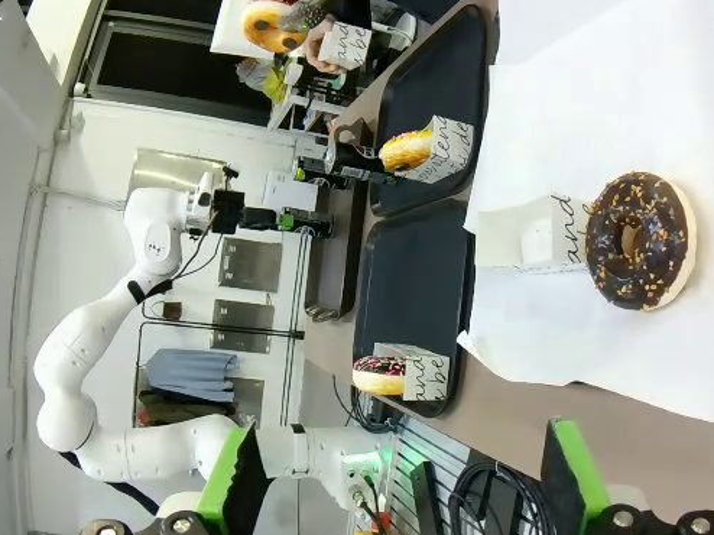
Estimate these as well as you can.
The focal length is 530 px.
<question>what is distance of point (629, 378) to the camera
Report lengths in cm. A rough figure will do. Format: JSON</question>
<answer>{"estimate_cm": 30}</answer>
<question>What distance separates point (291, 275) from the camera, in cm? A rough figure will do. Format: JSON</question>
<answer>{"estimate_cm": 419}</answer>
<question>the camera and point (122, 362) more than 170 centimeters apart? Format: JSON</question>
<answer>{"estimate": true}</answer>
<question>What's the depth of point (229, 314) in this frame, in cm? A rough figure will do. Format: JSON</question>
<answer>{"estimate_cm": 409}</answer>
